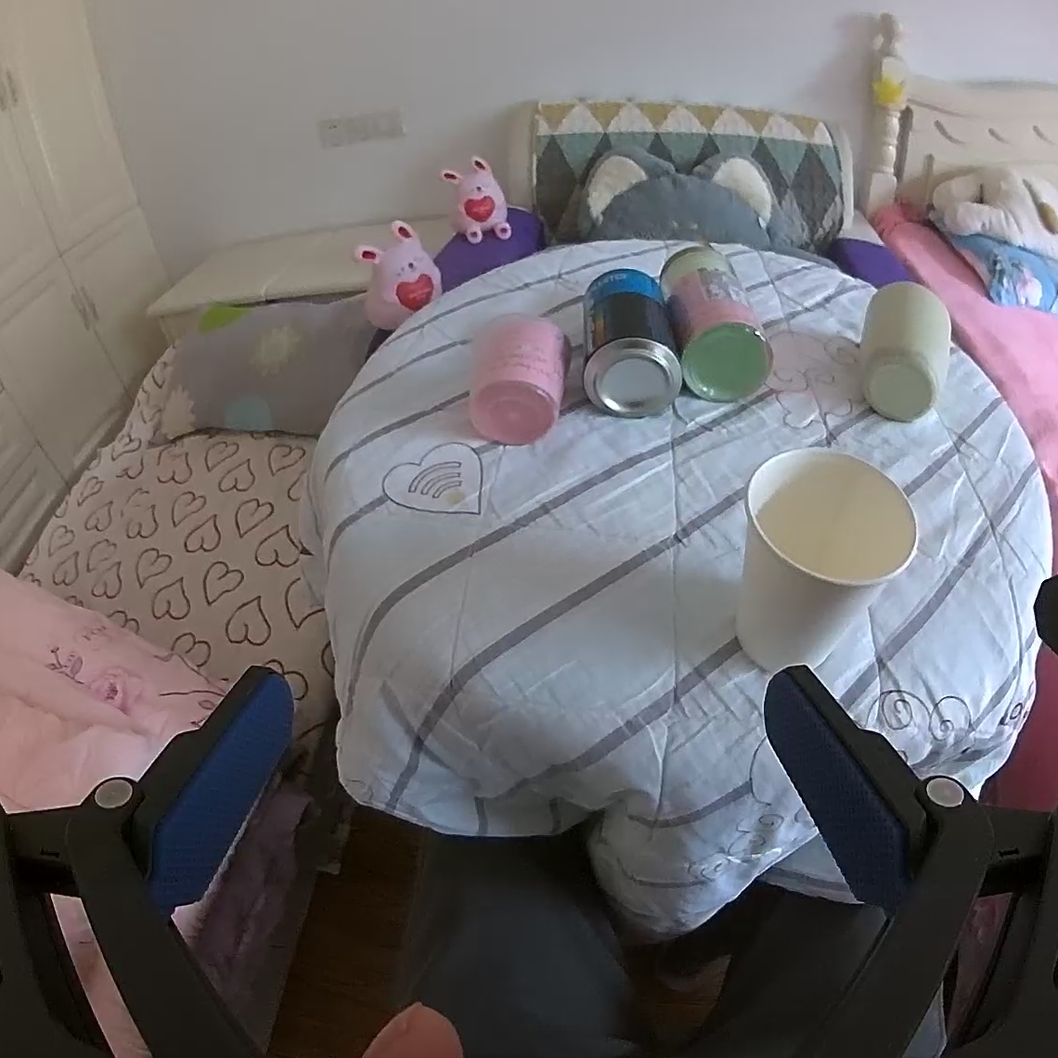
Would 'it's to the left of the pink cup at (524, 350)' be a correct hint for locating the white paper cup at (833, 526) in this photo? No
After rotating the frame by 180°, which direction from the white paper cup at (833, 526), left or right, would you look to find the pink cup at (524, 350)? Right
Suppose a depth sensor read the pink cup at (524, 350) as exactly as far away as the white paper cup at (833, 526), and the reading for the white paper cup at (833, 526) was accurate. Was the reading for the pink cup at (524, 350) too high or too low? Too low
